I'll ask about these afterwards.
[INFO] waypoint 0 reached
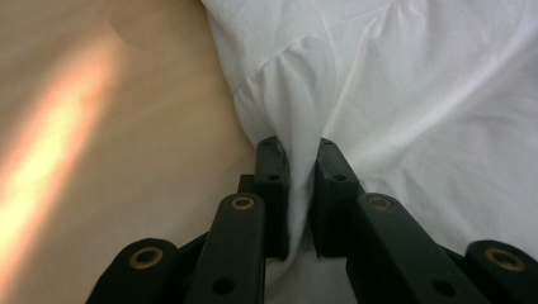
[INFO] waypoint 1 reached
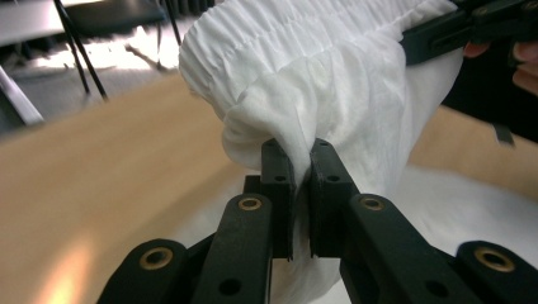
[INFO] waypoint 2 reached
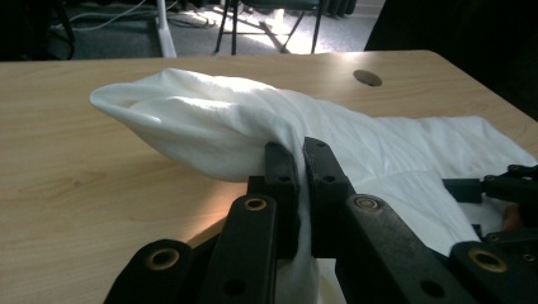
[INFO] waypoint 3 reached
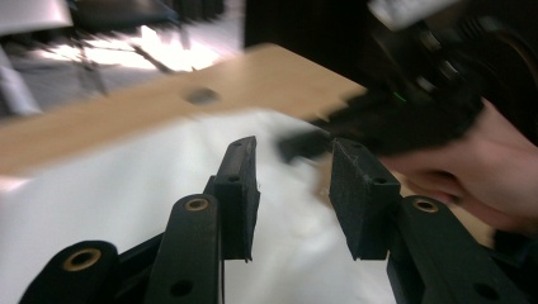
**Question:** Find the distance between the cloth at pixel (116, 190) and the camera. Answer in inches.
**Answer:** 10.9

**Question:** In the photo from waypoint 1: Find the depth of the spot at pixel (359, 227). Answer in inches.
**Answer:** 2.6

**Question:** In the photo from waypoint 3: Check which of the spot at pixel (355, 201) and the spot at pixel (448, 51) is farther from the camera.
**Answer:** spot at pixel (448, 51)

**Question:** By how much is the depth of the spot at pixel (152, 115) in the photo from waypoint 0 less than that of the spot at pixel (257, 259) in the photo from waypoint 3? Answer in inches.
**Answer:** 4.0

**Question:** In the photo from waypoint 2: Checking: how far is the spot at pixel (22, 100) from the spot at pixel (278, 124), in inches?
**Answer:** 12.9

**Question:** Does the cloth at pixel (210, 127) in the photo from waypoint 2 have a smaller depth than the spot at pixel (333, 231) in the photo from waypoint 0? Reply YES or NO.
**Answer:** NO.

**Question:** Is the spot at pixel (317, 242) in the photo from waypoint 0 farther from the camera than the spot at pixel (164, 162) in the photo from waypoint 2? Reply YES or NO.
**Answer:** NO.

